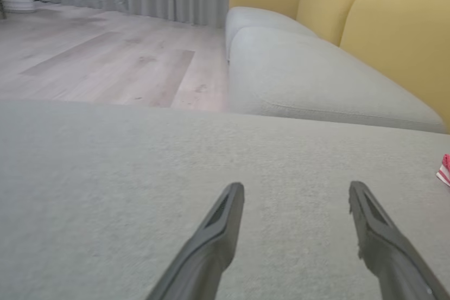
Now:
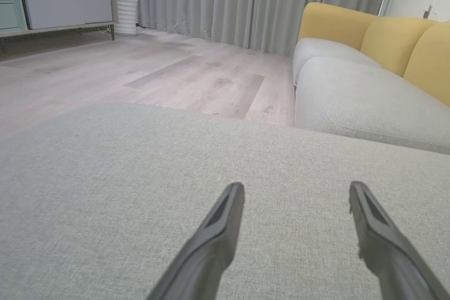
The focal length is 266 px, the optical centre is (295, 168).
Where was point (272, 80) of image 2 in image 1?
[204, 55]
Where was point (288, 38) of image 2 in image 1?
[219, 8]
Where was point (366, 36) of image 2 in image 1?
[300, 3]
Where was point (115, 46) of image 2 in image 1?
[7, 27]
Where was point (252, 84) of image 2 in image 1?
[180, 62]
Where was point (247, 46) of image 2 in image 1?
[173, 19]
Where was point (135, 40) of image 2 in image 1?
[33, 18]
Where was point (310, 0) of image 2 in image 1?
out of view
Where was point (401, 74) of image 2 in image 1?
[337, 42]
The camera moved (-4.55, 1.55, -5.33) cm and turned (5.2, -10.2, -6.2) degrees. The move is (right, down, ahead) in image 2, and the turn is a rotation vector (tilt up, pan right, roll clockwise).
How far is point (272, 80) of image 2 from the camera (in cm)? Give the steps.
Same point in image 1: (204, 55)
Lens distortion: small
With the camera's turn undone = (204, 55) rotated by (-5.2, 10.2, 6.2) degrees = (267, 80)
Disparity in x = 267 − 272 = -5 px, too small to triangulate
Depth by eye ≈ 225.0 cm
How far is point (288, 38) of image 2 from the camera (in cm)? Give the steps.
Same point in image 1: (219, 8)
Lens distortion: small
With the camera's turn undone = (219, 8) rotated by (-5.2, 10.2, 6.2) degrees = (286, 39)
Disparity in x = 286 − 288 = -2 px, too small to triangulate
Depth by eye ≈ 342.2 cm
